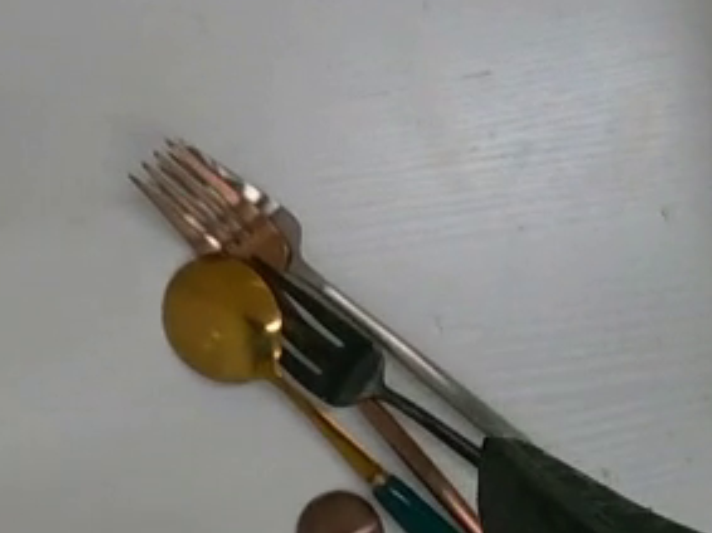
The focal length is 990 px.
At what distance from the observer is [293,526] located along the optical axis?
345 millimetres

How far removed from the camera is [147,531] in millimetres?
340

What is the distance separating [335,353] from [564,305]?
0.086 metres

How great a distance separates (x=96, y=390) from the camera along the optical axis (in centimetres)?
34.1

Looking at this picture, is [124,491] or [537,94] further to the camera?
[537,94]

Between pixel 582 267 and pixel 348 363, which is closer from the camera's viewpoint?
pixel 348 363

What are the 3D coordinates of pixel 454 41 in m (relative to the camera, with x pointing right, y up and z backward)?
(0.033, 0.078, -0.360)

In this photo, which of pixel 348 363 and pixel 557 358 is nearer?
pixel 348 363

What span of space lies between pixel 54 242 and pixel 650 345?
214 millimetres

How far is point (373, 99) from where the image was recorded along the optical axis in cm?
35.6

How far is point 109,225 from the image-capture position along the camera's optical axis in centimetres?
34.4

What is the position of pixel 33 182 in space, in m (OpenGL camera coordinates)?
(-0.114, 0.030, -0.342)

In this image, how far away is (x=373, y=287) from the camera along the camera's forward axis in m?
0.352

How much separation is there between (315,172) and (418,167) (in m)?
0.036

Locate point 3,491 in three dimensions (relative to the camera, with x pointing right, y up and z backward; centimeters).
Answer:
(-12.6, -8.0, -33.6)

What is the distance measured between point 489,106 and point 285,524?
164mm

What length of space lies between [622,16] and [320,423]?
0.177 m

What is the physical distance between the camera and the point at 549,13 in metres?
0.363

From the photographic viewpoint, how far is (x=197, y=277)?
1.120ft

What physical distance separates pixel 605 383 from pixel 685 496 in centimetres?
5.0

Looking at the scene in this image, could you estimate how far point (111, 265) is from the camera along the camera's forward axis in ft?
1.127
